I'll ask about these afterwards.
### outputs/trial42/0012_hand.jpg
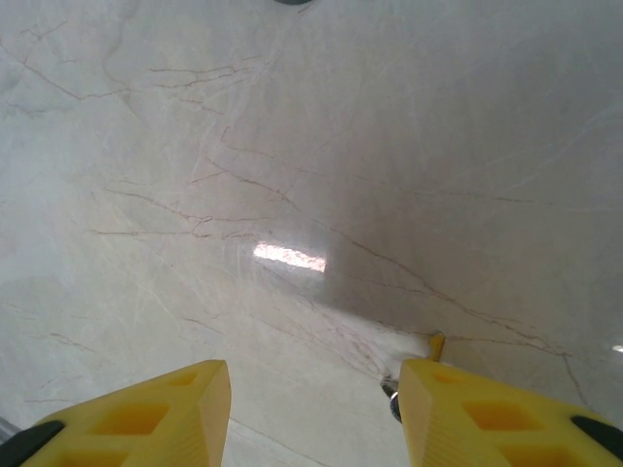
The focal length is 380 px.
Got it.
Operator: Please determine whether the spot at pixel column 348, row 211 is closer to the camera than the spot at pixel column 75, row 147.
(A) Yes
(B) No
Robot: A
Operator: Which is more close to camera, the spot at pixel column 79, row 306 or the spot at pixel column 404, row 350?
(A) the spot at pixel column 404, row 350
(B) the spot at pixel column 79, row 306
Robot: A
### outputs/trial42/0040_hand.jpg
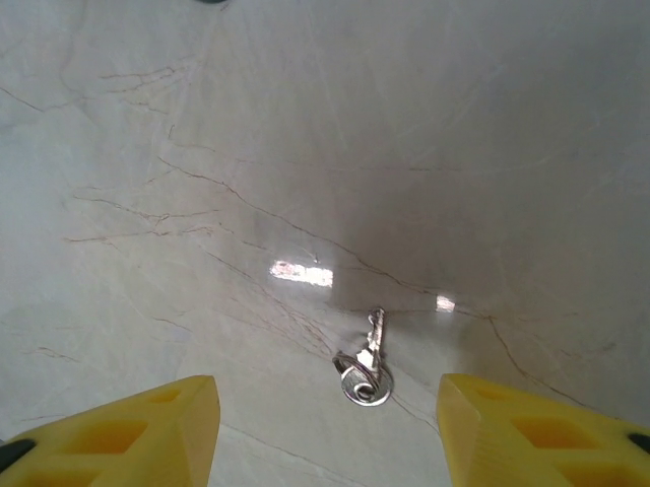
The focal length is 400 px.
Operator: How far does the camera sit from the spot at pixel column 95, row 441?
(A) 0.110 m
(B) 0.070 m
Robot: B
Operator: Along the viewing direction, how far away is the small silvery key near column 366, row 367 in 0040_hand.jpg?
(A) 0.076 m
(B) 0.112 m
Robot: B
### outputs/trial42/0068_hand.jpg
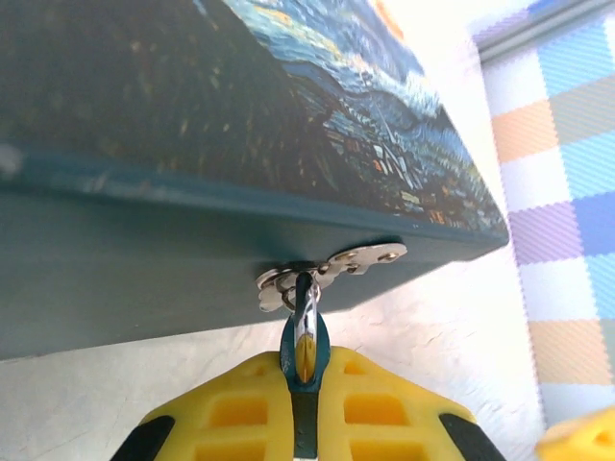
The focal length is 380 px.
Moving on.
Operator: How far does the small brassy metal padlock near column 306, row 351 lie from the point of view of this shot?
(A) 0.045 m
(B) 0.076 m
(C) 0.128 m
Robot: B
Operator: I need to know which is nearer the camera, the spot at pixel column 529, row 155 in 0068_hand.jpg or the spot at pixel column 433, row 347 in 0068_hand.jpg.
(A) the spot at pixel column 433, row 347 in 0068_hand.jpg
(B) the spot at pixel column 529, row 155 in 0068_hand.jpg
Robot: A
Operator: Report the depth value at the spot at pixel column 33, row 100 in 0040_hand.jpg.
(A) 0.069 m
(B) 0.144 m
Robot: B
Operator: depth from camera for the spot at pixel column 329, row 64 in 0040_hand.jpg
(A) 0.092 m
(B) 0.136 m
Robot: A
